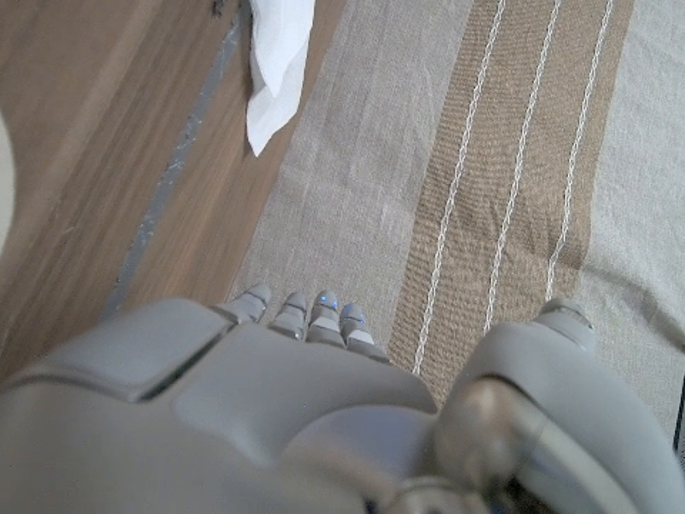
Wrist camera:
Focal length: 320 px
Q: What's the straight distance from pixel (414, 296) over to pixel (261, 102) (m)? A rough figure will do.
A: 0.33
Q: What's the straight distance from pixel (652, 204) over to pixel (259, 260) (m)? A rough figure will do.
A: 0.74
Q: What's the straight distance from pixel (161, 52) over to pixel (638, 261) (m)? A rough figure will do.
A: 0.74
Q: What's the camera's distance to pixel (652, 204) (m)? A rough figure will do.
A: 0.55
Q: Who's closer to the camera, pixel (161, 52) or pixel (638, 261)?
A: pixel (161, 52)
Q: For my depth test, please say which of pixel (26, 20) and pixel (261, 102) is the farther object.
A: pixel (261, 102)
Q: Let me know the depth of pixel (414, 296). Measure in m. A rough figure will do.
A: 0.51
